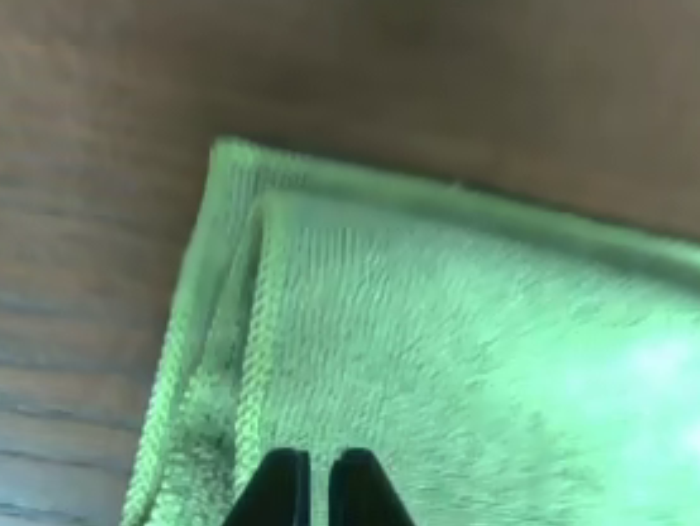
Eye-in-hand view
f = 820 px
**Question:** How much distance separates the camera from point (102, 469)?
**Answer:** 18.5cm

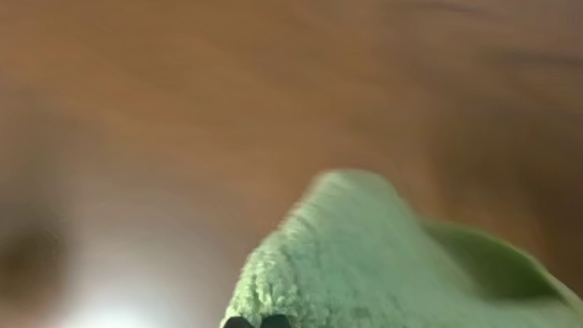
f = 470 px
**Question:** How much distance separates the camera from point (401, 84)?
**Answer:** 46.6cm

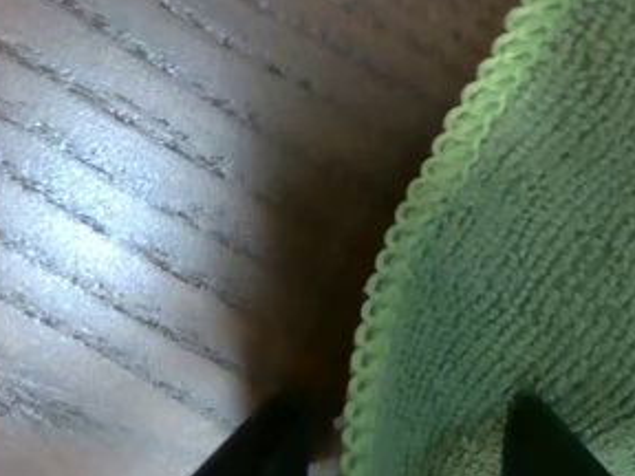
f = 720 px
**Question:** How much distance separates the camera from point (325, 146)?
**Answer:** 8.8cm

